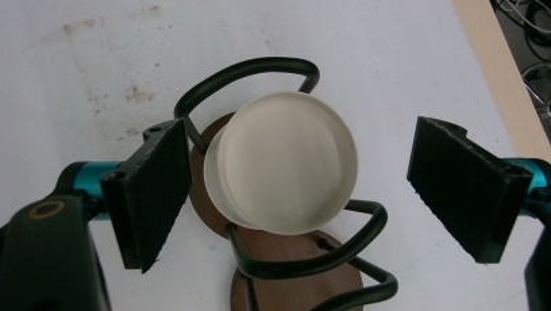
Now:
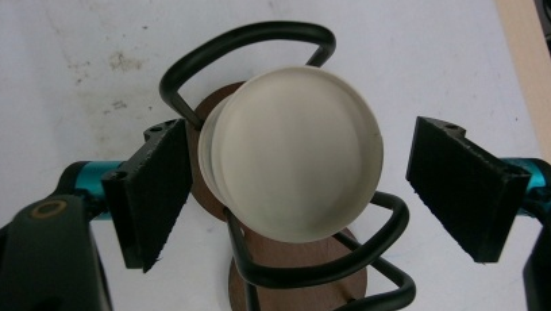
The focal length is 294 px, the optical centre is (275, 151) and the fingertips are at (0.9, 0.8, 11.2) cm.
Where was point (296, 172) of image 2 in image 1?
[287, 177]
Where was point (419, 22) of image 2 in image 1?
[401, 56]
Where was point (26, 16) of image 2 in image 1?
[55, 57]
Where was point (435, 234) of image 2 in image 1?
[429, 251]
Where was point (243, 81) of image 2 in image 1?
[243, 104]
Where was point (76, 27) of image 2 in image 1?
[97, 65]
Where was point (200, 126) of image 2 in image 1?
[205, 150]
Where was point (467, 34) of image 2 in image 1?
[446, 65]
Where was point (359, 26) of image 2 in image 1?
[347, 60]
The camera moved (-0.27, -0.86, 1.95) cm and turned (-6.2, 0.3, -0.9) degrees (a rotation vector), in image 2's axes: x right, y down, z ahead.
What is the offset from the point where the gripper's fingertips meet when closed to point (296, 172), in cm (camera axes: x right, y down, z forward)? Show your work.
Match in image 1: (287, 177)
Lens distortion: small
With the camera's turn undone = (287, 177) rotated by (6.2, -0.3, 0.9) degrees = (285, 145)
Parallax in y = 145 − 172 = -27 px
Pixels from centre = 145 − 151 = -6 px
Depth = (focal length × move down − pixels from centre × move ahead) ÷ parallax = (294 × (-0.86) − (-6) × 1.95) ÷ (-27) = (-252.84 − (-11.7)) ÷ (-27) = -241.14 ÷ (-27) = 8.9 cm
Right of the camera = (x − centre x) × depth ÷ focal length = (296 − 275) × 8.9 ÷ 294 = 0.6 cm
Down from the camera = (y − centre y) × depth ÷ focal length = (172 − 151) × 8.9 ÷ 294 = 0.6 cm
Offset = (right, down, depth) − fingertips = (0.6, 0.6, 8.9) − (0.9, 0.8, 11.2) = (-0.3, -0.2, -2.3) cm
Would closing now pinch that exact spot? yes
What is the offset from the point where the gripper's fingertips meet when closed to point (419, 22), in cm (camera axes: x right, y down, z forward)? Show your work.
Match in image 1: (401, 56)
Lens distortion: small
With the camera's turn undone = (401, 56) rotated by (6.2, -0.3, 0.9) degrees = (406, 22)
Parallax in x = 406 − 419 = -13 px
Pixels from centre = 406 − 275 = 131 px
Depth = (focal length × move right − pixels from centre × move ahead) ÷ parallax = (294 × (-0.27) − 131 × 1.95) ÷ (-13) = (-79.38 − 255.45) ÷ (-13) = -334.83 ÷ (-13) = 25.8 cm
Right of the camera ≈ 12.7 cm
Down from the camera ≈ -11.4 cm
Offset = (right, down, depth) − fingertips = (12.7, -11.4, 25.8) − (0.9, 0.8, 11.2) = (11.8, -12.2, 14.6) cm
Would closing now pinch that exact spot? no
